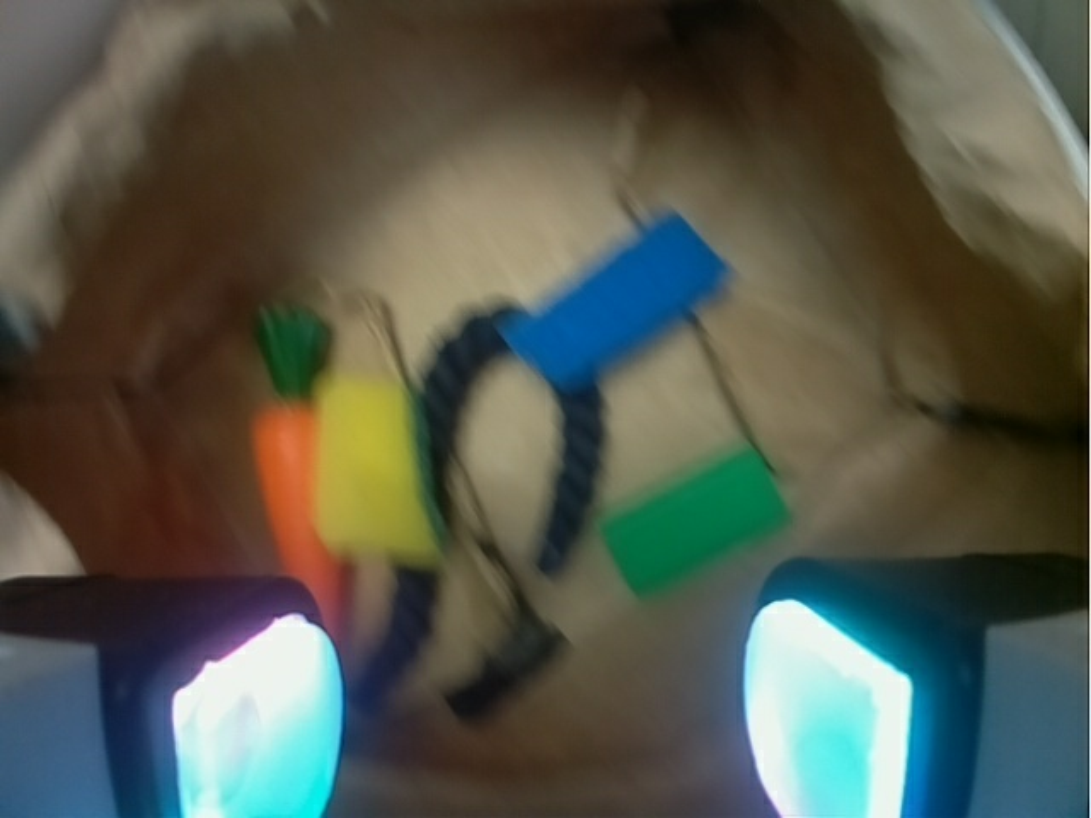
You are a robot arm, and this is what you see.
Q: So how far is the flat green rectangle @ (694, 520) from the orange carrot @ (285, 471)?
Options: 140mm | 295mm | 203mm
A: 140mm
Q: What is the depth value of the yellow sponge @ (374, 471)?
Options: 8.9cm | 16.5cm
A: 16.5cm
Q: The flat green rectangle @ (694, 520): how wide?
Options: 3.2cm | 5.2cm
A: 3.2cm
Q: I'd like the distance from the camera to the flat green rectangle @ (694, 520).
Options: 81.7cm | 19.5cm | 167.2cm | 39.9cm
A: 19.5cm
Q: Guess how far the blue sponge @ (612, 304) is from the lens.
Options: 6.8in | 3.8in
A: 6.8in
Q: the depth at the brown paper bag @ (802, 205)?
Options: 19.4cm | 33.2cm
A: 19.4cm
